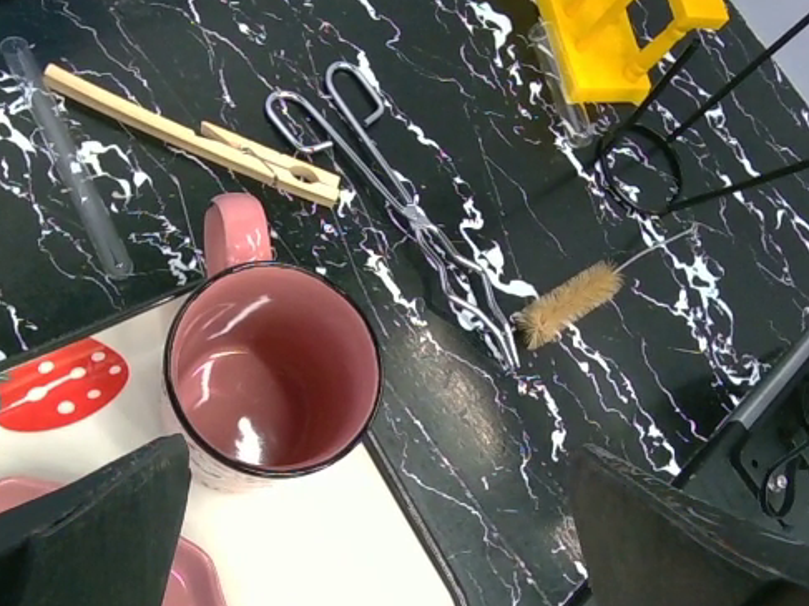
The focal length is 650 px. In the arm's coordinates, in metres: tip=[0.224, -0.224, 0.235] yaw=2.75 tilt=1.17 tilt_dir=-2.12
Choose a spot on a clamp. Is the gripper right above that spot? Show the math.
Clamp: pixel (168, 128)
Going straight down, the gripper lands at: (248, 513)
Error right in the picture ≈ -0.062 m
Error up in the picture ≈ 0.217 m
Picture right, in the arm's axes = (cos(yaw), sin(yaw)) = (cos(2.75), sin(2.75)) = (-0.924, 0.382)
Picture up, in the arm's axes = (-sin(yaw), cos(yaw)) = (-0.382, -0.924)
Move = error right × picture right + error up × picture up = -0.062 × (-0.924, 0.382) + 0.217 × (-0.382, -0.924) = (-0.026, -0.224) m
Target = tip + move = (0.224, -0.224) + (-0.026, -0.224) = (0.198, -0.448) m
Distance to move = √((-0.026)² + (-0.224)²) = 0.226 m
Lined up (within 0.02 m)? 0.226 ≥ 0.02, so no
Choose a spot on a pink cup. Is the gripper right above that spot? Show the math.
Pink cup: pixel (273, 369)
Going straight down, the gripper lands at: (248, 513)
Error right in the picture ≈ 0.007 m
Error up in the picture ≈ 0.078 m
Picture right, in the arm's axes = (cos(yaw), sin(yaw)) = (cos(2.75), sin(2.75)) = (-0.924, 0.382)
Picture up, in the arm's axes = (-sin(yaw), cos(yaw)) = (-0.382, -0.924)
Move = error right × picture right + error up × picture up = 0.007 × (-0.924, 0.382) + 0.078 × (-0.382, -0.924) = (-0.036, -0.069) m
Target = tip + move = (0.224, -0.224) + (-0.036, -0.069) = (0.188, -0.293) m
Distance to move = √((-0.036)² + (-0.069)²) = 0.078 m
Lined up (within 0.02 m)? 0.078 ≥ 0.02, so no
